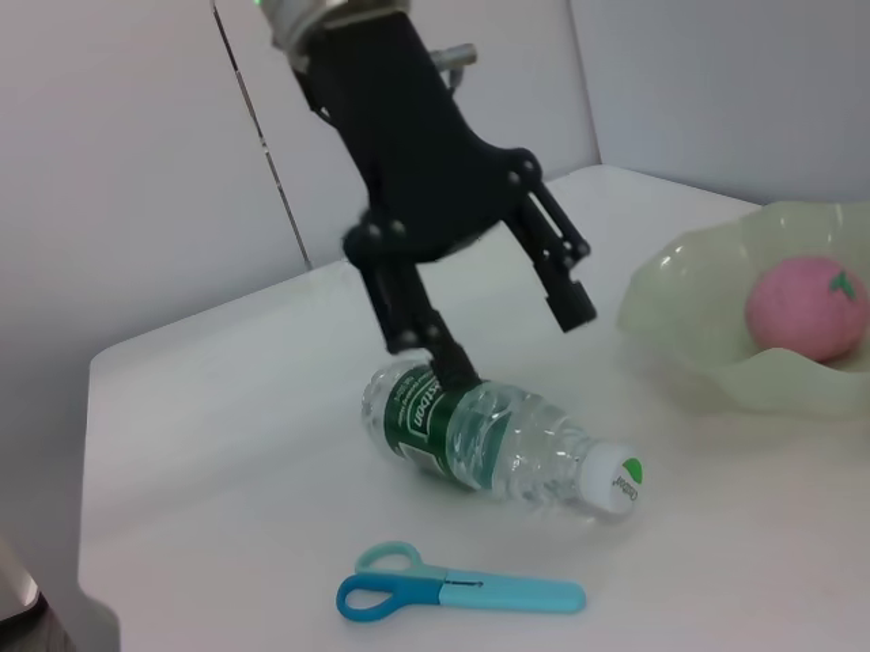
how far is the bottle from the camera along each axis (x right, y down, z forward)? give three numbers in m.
(0.026, 0.058, 0.430)

